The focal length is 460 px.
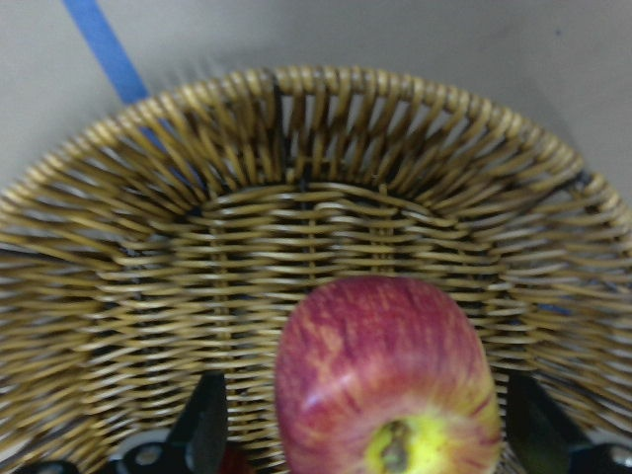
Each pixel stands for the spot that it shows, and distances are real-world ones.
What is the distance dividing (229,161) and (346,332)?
0.067 metres

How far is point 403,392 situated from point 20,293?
0.121 m

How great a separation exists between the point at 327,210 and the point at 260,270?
0.107ft

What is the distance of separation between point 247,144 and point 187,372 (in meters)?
0.093

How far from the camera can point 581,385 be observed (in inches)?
6.84

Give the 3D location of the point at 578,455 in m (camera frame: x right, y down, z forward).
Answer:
(0.058, 0.050, 0.102)

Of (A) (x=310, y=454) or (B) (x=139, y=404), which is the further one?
(B) (x=139, y=404)

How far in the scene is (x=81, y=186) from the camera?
0.127 metres

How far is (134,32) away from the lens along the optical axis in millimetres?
144

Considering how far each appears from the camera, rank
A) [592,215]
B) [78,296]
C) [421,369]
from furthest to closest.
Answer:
1. [78,296]
2. [592,215]
3. [421,369]

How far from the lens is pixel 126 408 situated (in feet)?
0.582

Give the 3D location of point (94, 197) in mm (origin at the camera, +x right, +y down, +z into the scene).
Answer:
(-68, -12, 137)

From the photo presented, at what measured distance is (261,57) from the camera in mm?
149

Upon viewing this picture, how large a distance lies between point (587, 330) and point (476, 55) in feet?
0.343

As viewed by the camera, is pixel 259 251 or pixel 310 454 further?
pixel 259 251

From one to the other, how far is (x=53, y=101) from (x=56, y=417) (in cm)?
11.3

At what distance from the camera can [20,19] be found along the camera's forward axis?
0.462ft

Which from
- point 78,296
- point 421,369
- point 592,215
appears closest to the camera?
point 421,369

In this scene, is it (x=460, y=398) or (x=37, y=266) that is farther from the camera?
(x=37, y=266)

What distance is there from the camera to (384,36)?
149 millimetres

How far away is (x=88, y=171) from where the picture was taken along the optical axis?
0.406 ft

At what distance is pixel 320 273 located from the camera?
6.52 inches

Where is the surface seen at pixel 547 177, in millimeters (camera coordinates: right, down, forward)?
(66, -17, 132)
